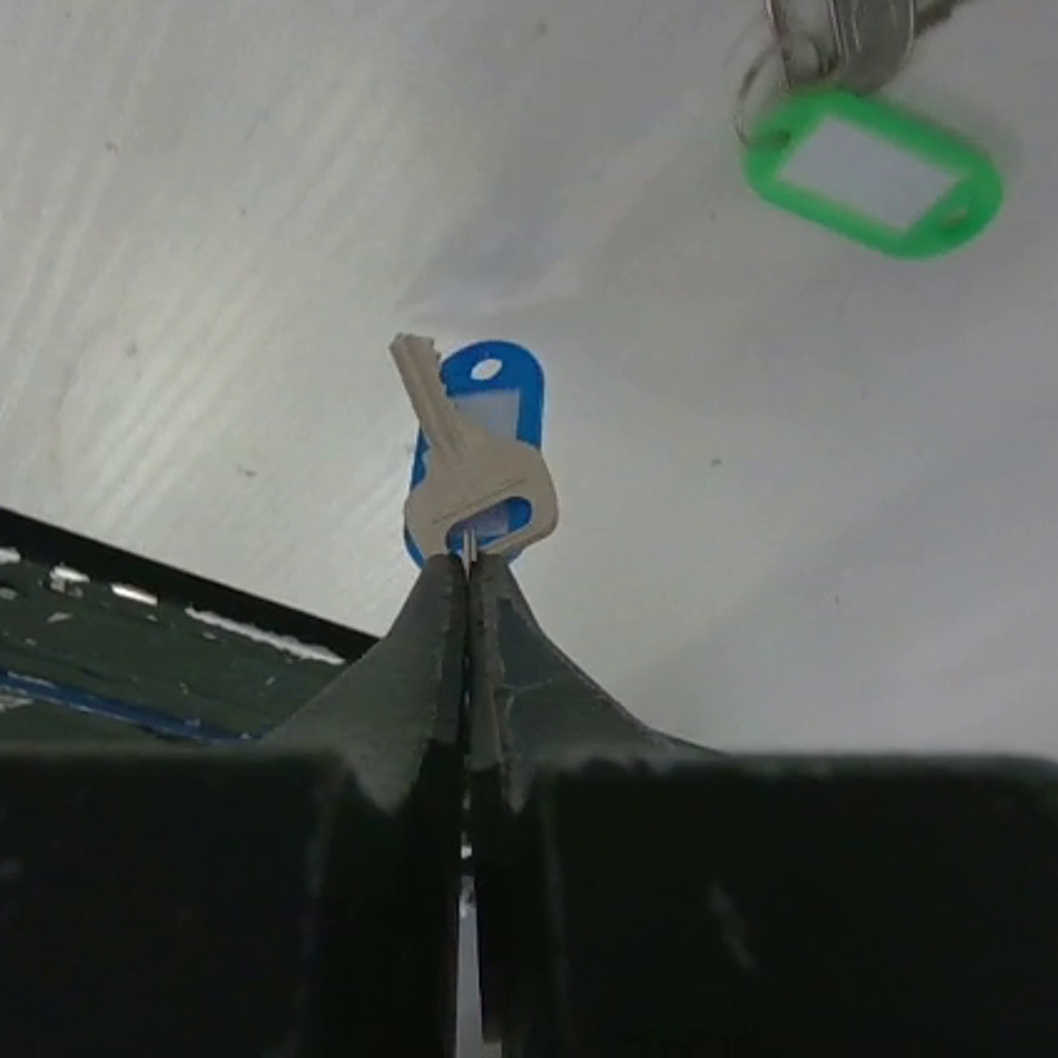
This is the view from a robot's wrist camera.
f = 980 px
1. What does the green tag seen at (849, 160) measure across (millimeters)? No need to be exact.
22 millimeters
2. Tell me how far it is between the silver key seen at (477, 470) and the blue tag seen at (490, 378). (Unit: millimeters) No need to be exact.
24 millimeters
